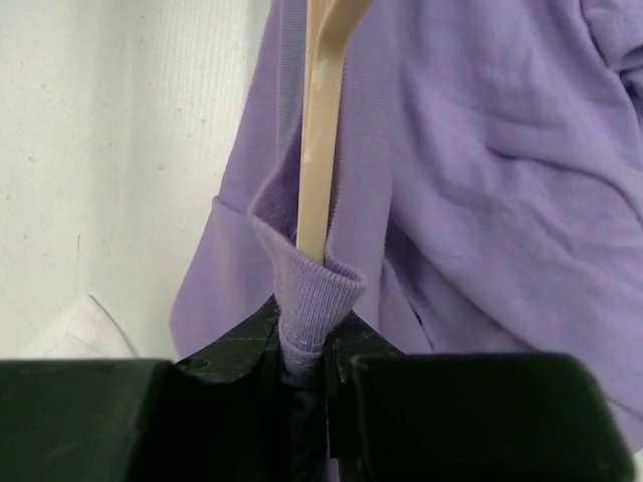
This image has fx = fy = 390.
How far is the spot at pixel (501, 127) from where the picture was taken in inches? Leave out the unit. 7.4
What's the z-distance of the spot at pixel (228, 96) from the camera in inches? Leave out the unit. 9.5
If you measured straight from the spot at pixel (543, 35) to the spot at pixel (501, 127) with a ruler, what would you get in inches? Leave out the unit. 1.8
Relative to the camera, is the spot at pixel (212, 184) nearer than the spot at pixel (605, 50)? No
